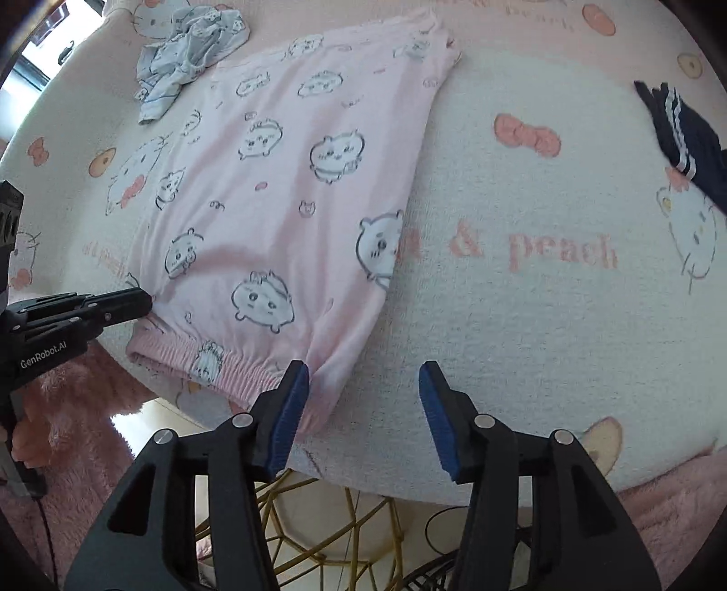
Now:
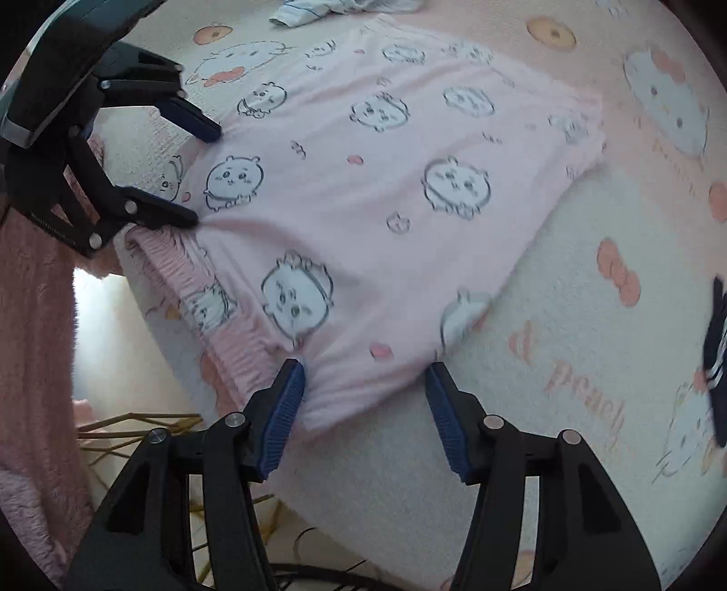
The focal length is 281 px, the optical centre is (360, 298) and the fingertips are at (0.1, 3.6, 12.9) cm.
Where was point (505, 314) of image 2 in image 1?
[434, 229]
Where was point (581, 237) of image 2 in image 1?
[472, 127]
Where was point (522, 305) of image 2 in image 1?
[446, 212]
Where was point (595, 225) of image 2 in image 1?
[481, 110]
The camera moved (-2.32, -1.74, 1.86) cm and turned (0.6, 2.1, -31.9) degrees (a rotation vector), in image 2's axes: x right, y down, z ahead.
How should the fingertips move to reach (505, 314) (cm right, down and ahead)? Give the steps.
Same point in image 1: (434, 229)
Lens distortion: too large to triangulate
Estimated depth ≈ 12.2 cm
Right of the camera ≈ 7.0 cm
Down from the camera ≈ 0.8 cm
Offset = (right, down, depth) - fingertips = (7.0, 0.8, 12.2) - (0.1, 3.6, 12.9) = (6.9, -2.8, -0.7) cm
Would closing now pinch that exact spot? no
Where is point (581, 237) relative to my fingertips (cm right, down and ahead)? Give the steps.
Same point in image 1: (472, 127)
Lens distortion: too large to triangulate
Estimated depth ≈ 13.0 cm
Right of the camera ≈ 13.7 cm
Down from the camera ≈ -3.8 cm
Offset = (right, down, depth) - fingertips = (13.7, -3.8, 13.0) - (0.1, 3.6, 12.9) = (13.6, -7.4, 0.1) cm
Would closing now pinch that exact spot? no
